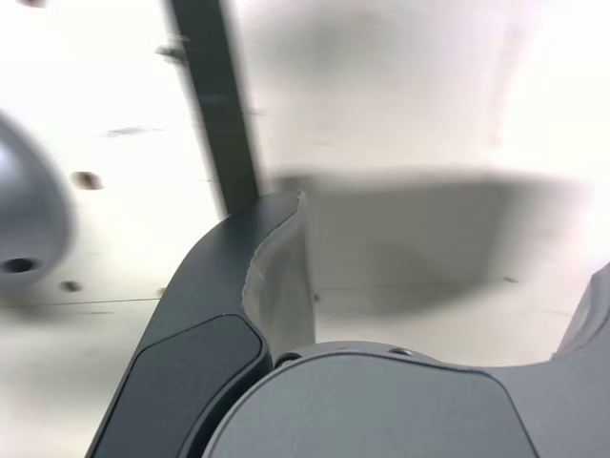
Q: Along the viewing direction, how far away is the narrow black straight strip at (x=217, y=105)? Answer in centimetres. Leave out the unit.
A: 13.7
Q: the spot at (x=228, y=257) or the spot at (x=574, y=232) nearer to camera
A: spot at (x=228, y=257)
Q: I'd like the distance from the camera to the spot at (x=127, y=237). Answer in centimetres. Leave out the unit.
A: 17.5
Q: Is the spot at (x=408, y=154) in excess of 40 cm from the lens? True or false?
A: False.
